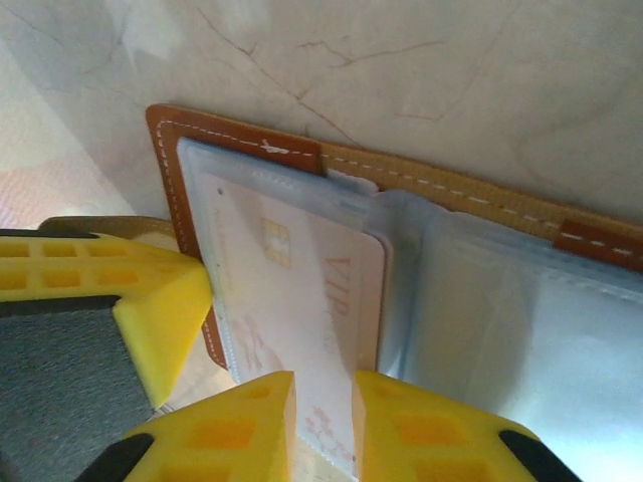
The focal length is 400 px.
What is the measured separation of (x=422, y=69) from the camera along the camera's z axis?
0.063 meters

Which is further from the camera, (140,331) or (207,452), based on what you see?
(140,331)

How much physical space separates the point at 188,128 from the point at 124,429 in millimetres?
79

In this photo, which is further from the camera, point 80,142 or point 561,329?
point 80,142

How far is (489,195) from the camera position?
6.4cm

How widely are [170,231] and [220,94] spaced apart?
61 mm

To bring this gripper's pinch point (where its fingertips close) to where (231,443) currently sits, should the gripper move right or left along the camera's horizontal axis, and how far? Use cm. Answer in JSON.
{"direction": "left", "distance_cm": 1.6}

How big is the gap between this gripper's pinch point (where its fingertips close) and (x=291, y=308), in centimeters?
2.1

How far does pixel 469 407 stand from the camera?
0.230 feet

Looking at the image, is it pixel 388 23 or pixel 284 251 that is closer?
pixel 388 23

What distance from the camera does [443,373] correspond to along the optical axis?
80 mm

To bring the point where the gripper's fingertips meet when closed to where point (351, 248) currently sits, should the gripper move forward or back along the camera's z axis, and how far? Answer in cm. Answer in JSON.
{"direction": "back", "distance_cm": 1.7}

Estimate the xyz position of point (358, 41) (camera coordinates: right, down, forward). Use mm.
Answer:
(7, -34, 67)

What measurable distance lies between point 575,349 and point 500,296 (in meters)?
0.013

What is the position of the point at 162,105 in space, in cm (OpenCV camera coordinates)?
(-4.0, -3.6, 10.3)

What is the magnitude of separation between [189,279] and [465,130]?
0.084 metres

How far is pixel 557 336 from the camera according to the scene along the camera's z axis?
0.201 feet

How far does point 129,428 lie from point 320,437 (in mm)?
54

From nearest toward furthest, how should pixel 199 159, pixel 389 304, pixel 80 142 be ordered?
pixel 389 304
pixel 199 159
pixel 80 142

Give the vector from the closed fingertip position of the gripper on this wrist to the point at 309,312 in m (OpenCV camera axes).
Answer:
(-0.003, -0.018, 0.001)

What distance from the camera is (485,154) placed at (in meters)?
0.063

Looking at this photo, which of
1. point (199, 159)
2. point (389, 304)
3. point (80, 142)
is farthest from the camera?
point (80, 142)

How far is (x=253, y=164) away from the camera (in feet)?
0.283

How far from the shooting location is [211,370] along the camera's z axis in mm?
181

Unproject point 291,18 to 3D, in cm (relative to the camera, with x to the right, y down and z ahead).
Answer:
(-0.5, -4.1, 7.2)

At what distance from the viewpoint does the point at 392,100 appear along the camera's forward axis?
68mm

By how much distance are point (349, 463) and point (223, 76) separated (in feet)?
0.360
